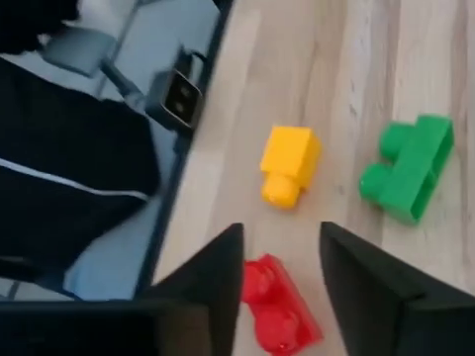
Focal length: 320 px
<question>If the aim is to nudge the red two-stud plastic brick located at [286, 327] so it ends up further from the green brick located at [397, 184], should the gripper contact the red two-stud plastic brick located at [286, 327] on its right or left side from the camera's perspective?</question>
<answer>right</answer>
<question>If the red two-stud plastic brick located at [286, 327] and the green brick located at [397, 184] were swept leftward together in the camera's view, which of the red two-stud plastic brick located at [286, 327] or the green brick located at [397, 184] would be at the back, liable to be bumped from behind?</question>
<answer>the green brick</answer>
